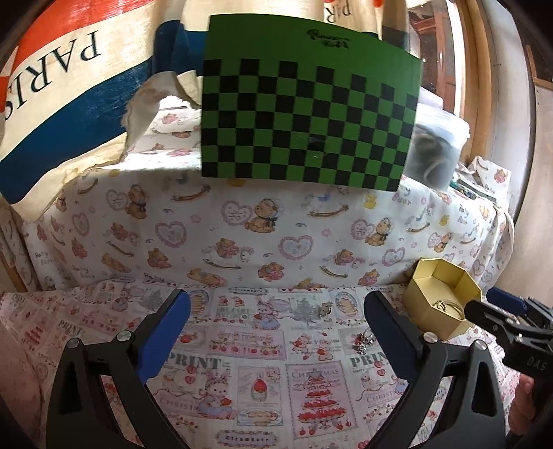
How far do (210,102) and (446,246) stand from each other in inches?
13.97

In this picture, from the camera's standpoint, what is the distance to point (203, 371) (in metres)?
0.148

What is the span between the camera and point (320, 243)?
0.743 feet

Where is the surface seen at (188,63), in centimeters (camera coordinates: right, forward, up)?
(-8.3, 14.4, 16.0)

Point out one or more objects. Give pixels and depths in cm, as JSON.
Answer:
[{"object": "printed cloth", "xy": [242, 345], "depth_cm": 17.9}]

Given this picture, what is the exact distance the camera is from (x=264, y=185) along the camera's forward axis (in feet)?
0.611

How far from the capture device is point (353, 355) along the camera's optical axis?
0.177 meters

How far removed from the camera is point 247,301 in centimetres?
22.9

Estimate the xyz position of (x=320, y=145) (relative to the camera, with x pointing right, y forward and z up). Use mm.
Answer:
(35, 150, 65)

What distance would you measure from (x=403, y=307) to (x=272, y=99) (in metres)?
0.282

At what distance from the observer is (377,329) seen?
8.9 cm

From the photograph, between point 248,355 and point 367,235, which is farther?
point 367,235

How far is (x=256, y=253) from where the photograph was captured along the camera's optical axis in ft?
0.738

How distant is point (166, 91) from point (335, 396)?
0.282m

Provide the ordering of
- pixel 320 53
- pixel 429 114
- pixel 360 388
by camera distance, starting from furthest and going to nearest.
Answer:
pixel 429 114, pixel 360 388, pixel 320 53

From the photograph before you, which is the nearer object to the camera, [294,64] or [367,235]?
[294,64]

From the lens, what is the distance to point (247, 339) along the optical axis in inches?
7.30

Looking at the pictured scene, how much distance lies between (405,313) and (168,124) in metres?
0.408
